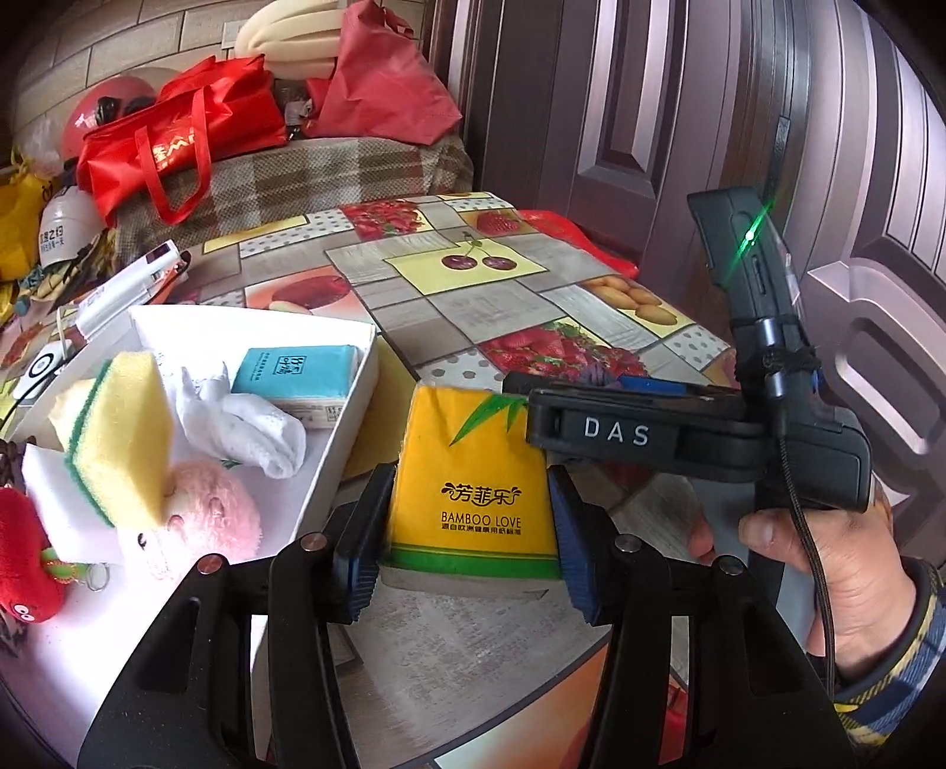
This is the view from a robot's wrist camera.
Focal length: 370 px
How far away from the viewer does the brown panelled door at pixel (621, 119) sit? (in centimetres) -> 54.8 cm
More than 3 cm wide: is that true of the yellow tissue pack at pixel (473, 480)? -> yes
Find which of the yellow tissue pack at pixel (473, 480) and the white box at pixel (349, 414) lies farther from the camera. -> the white box
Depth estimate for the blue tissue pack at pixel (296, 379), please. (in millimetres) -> 182 mm
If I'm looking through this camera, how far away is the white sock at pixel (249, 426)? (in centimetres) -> 14.2 cm
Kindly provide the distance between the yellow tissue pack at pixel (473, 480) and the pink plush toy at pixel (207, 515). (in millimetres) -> 100 mm
